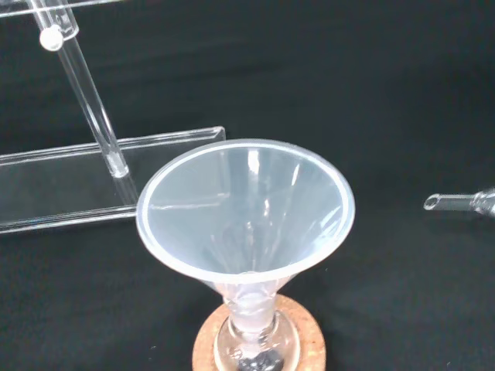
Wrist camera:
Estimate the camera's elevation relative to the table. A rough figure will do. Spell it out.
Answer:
thirty centimetres
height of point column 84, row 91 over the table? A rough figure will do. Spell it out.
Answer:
ten centimetres
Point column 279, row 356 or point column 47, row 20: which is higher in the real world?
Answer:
point column 47, row 20
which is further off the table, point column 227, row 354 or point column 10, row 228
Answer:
point column 227, row 354
